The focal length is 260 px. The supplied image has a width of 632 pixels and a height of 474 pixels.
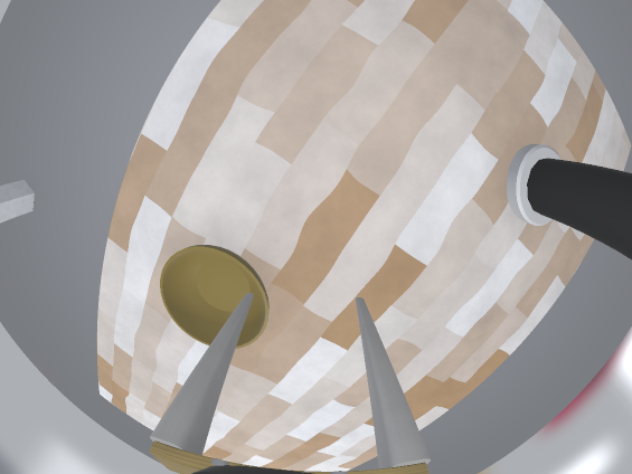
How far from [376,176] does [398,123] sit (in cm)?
5.3

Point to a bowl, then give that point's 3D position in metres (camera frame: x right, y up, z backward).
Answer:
(213, 293), at (-0.112, -0.061, -0.262)

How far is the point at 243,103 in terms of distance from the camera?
20.6 centimetres

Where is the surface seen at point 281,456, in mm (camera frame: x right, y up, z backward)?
(-74, -443, -388)

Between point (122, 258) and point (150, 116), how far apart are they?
6.80 inches

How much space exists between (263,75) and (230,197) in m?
0.12

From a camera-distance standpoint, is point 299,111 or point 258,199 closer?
point 299,111

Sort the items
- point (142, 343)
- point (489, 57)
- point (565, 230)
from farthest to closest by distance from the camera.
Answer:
point (142, 343) → point (565, 230) → point (489, 57)

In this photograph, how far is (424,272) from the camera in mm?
250

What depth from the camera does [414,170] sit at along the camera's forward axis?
0.721 ft

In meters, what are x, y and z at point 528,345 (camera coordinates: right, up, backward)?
(1.608, -0.836, -1.376)

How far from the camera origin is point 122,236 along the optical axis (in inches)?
9.84

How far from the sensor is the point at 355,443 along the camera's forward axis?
36.0 centimetres

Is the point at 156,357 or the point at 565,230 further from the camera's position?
the point at 156,357

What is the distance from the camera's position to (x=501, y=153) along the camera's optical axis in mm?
208

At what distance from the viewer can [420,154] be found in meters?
0.21

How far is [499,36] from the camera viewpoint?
0.17 m

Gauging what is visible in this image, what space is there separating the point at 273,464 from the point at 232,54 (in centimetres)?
69.7
